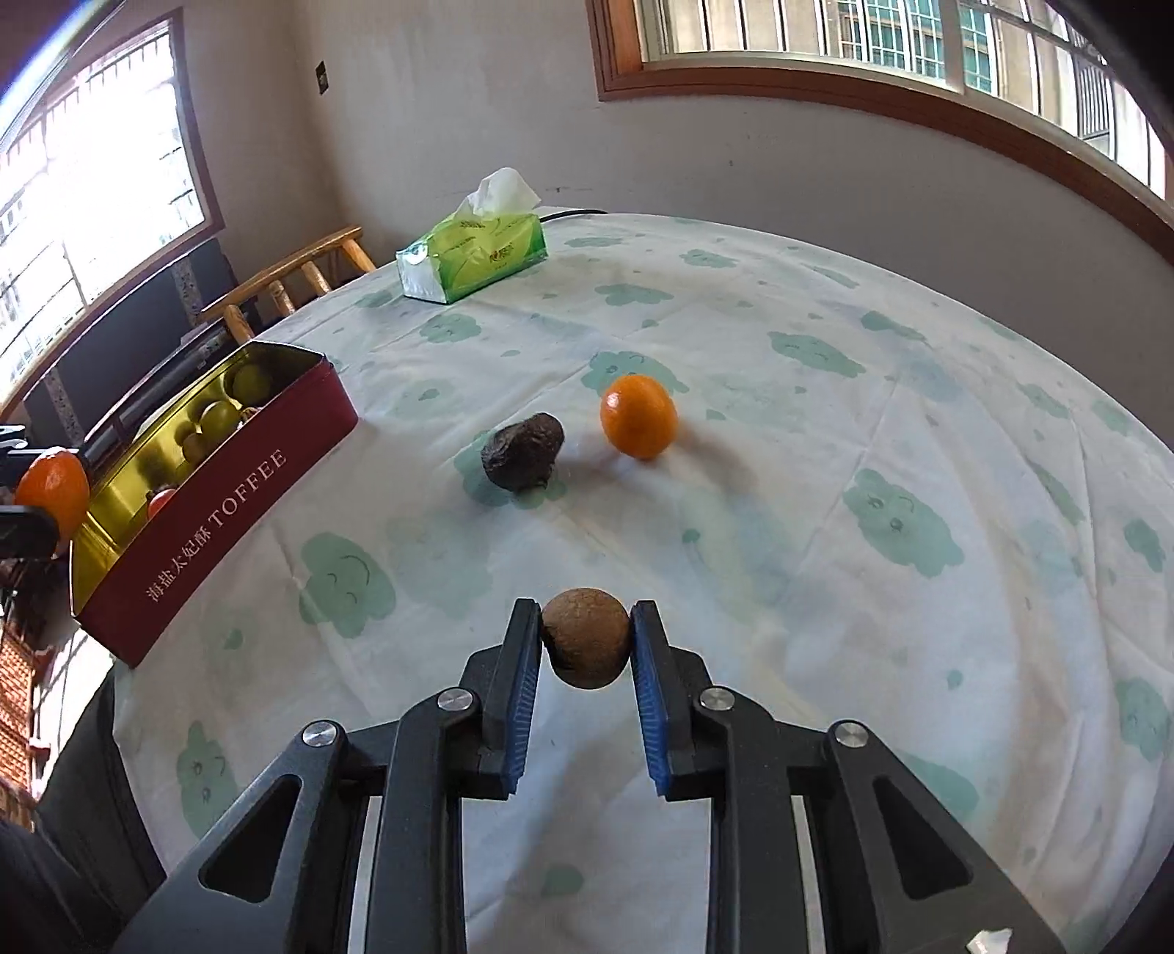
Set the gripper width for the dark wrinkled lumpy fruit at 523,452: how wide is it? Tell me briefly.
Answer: Something like 3.7 cm.
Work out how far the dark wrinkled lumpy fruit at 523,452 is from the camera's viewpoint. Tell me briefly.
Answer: Depth: 18.7 cm.
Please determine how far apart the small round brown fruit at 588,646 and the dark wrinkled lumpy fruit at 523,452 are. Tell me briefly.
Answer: approx 10.3 cm
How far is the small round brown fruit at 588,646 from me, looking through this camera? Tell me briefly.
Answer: Looks like 10.5 cm.
